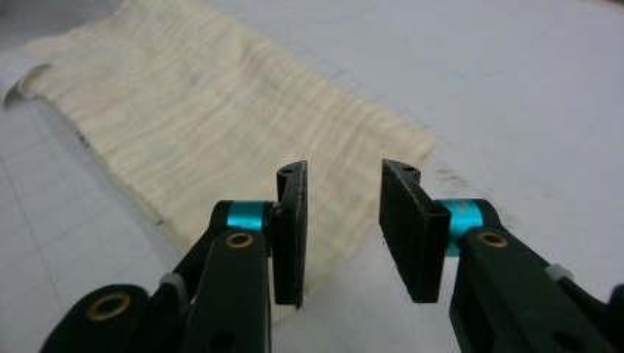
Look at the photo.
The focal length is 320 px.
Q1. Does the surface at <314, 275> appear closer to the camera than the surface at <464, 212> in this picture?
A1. No.

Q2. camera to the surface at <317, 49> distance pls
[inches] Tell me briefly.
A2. That's 10.3 inches.

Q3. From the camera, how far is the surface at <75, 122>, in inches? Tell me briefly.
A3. Depth: 8.3 inches.

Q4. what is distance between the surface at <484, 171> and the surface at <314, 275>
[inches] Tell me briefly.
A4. Best guess: 4.6 inches.

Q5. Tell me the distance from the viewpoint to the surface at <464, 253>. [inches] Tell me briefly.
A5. 2.8 inches.

